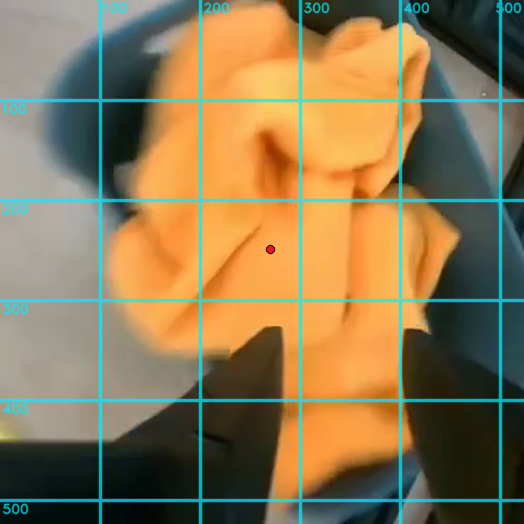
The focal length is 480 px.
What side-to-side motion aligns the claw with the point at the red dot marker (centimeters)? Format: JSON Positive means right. {"right_cm": -2.3}
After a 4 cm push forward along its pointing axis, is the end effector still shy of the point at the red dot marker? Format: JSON {"value": true}
